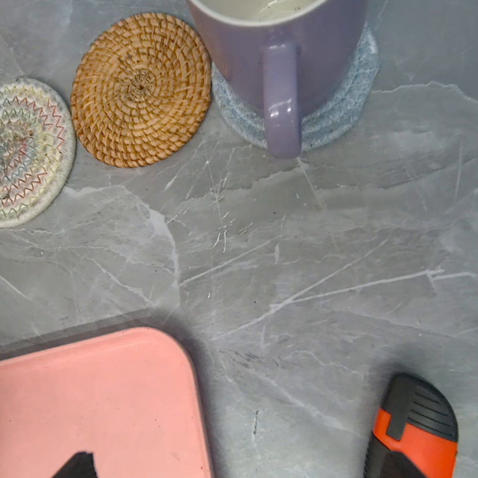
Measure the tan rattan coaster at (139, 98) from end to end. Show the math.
Physical span ≈ 10.6 cm
Edge pixels: (141, 14), (141, 165)
Apparent span = 165 - 14 = 151 px
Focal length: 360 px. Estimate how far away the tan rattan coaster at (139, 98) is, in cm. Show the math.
Depth = focal length · physical span / apparent span = 360 · 10.6 / 151 = 25.3 cm
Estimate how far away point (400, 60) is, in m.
0.22
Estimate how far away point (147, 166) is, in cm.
24.9
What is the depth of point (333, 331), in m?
0.21
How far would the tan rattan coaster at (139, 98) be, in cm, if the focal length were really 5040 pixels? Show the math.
Depth = focal length · physical span / apparent span = 5040 · 10.6 / 151 = 353.8 cm
